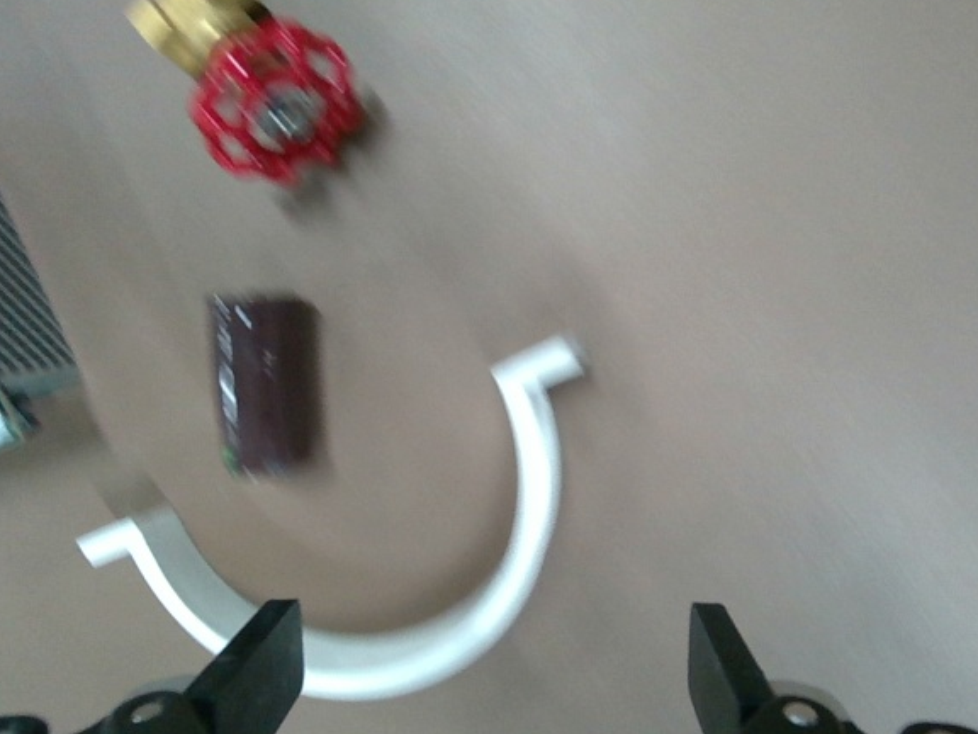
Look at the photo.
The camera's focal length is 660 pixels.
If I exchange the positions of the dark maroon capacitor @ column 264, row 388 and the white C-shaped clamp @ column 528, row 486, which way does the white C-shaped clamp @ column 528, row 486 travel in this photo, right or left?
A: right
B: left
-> B: left
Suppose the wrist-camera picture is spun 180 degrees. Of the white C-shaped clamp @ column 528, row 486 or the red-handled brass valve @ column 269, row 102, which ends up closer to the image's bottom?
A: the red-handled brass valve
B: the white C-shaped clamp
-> A: the red-handled brass valve
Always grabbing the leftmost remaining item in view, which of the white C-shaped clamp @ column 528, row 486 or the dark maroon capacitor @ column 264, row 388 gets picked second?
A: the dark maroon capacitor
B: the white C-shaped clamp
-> B: the white C-shaped clamp
